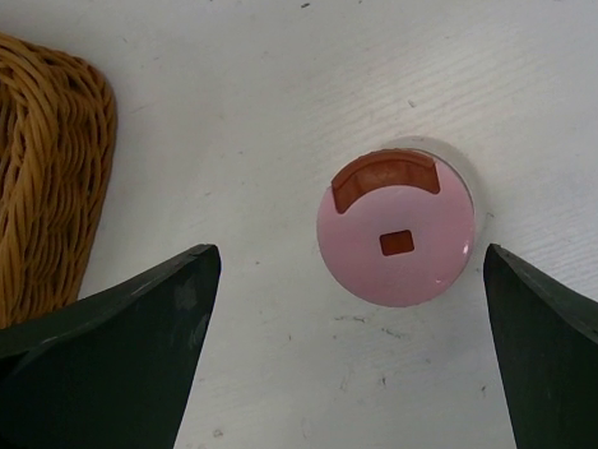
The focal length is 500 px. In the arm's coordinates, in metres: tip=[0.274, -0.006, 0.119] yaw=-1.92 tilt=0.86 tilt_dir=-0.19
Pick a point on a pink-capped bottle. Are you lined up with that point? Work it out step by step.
Pink-capped bottle: pixel (397, 228)
Where the gripper would land, going straight down: (350, 259)
Error right in the image ~ 0.014 m
Error up in the image ~ 0.011 m
Image right, in the arm's axes = (cos(yaw), sin(yaw)) = (cos(-1.92), sin(-1.92)) = (-0.342, -0.940)
Image up, in the arm's axes = (-sin(yaw), cos(yaw)) = (0.940, -0.342)
Move = error right * image right + error up * image up = 0.014 * (-0.342, -0.940) + 0.011 * (0.940, -0.342) = (0.006, -0.017) m
New position = tip + move = (0.274, -0.006) + (0.006, -0.017) = (0.280, -0.023) m
Distance to move = sqrt(0.006**2 + (-0.017)**2) = 0.018 m
Lined up (within 0.02 m)? 0.018 < 0.02, so yes
